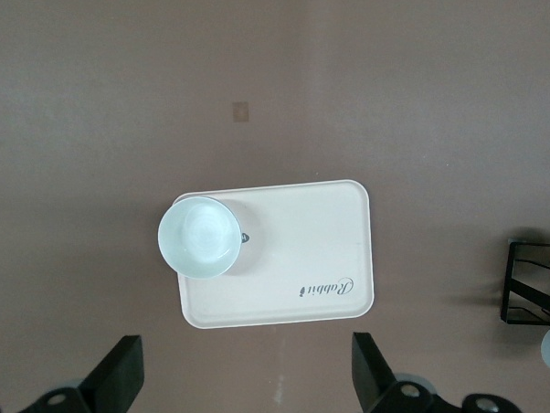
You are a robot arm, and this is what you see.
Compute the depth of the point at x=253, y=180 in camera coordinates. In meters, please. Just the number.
0.549
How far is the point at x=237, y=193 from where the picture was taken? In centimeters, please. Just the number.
55.0
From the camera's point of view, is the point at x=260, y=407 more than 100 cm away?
no
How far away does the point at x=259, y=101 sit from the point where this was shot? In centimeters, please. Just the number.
53.4
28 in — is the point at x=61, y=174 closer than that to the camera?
yes
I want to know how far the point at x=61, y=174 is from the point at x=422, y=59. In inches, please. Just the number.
22.9
